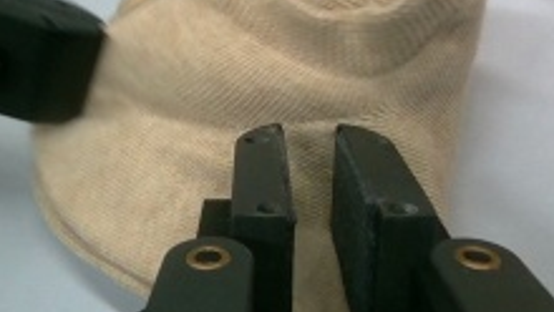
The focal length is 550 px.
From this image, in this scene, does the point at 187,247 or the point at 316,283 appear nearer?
the point at 187,247

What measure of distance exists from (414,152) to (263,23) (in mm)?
36

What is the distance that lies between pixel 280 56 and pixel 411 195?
40 millimetres

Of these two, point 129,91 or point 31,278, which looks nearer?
point 129,91

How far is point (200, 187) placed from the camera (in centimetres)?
10.2

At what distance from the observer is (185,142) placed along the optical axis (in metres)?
0.106

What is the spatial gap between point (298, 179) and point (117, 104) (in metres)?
0.045

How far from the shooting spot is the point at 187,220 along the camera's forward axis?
0.101 m

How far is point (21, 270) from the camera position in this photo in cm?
13.7

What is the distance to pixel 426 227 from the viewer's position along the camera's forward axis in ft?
0.237

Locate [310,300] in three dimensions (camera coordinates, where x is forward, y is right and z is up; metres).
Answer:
(0.092, 0.006, -0.024)

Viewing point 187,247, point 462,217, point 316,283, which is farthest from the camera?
point 462,217

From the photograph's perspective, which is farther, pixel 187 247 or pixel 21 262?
pixel 21 262

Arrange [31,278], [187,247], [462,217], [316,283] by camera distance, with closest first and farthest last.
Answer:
[187,247] < [316,283] < [462,217] < [31,278]

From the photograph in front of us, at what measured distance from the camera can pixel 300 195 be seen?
9.8 cm

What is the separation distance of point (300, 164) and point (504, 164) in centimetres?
4.8

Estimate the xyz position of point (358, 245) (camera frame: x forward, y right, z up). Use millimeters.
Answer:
(79, 12, -13)

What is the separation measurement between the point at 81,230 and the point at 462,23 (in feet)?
0.275

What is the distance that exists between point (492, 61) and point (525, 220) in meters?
0.041

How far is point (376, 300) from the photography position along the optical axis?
0.075 meters

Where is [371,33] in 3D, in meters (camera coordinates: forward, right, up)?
(0.097, 0.017, 0.022)

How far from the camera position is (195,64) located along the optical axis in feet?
0.343

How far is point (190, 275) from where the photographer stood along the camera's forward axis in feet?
0.213
